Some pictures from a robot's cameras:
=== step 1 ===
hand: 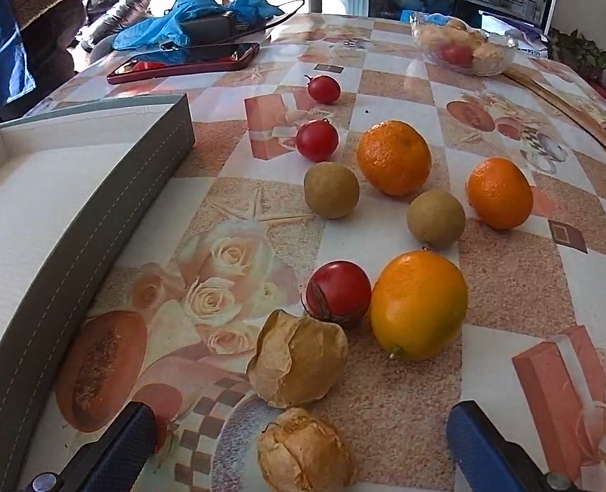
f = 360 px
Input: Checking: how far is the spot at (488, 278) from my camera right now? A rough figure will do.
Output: 143 mm
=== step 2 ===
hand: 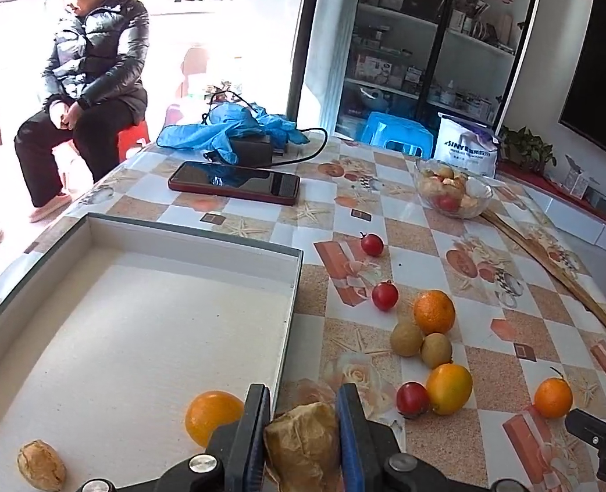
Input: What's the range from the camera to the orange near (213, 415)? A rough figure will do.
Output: 163 mm
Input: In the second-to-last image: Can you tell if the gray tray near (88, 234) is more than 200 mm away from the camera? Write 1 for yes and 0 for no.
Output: 0
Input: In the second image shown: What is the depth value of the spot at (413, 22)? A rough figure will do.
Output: 1591 mm
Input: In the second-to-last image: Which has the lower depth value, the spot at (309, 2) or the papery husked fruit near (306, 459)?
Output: the papery husked fruit near (306, 459)
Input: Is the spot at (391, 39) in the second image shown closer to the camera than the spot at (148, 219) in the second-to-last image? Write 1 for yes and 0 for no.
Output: 0
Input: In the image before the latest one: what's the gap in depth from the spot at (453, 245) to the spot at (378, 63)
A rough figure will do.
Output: 168 mm
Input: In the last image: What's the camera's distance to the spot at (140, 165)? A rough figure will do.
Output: 453 mm
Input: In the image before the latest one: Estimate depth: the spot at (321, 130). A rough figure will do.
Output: 186 mm
